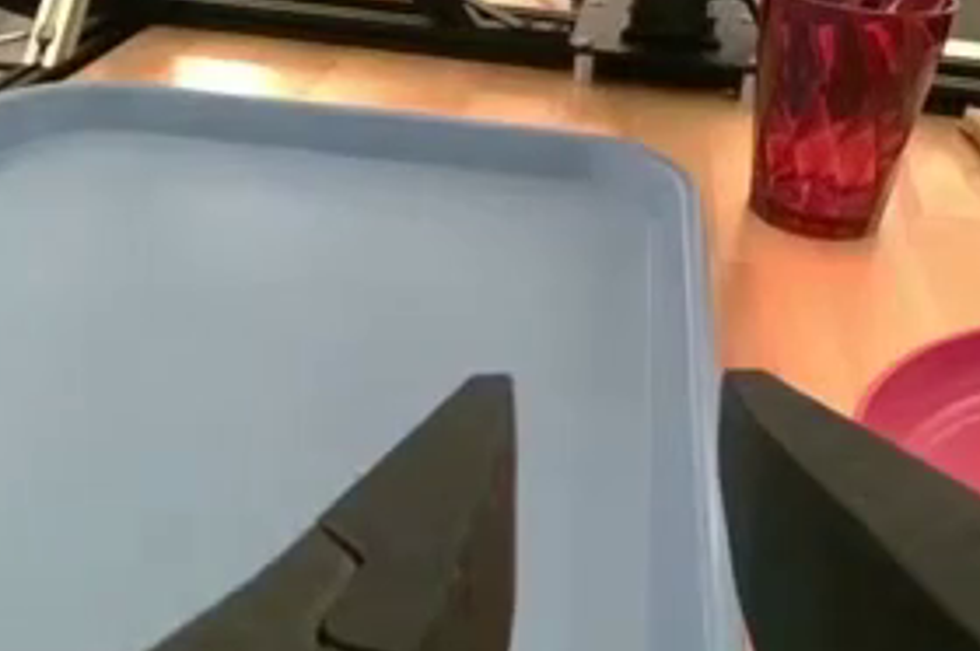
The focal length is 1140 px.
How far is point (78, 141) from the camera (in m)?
0.56
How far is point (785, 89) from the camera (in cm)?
52.6
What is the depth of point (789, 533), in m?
0.09
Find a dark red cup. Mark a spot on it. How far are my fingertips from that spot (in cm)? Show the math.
Where the fingertips would meet: at (643, 438), depth ~ 10.9 cm
Dark red cup: at (855, 26), depth ~ 49.6 cm
Ahead = object depth - fingertip depth = 49.6 - 10.9 = 38.7 cm
Right of the fingertips ~ 13.0 cm
Down from the fingertips ~ -11.4 cm
Total distance = sqrt(ahead**2 + right**2 + down**2) = sqrt(38.7**2 + 13.0**2 + (-11.4)**2) = 42.4 cm
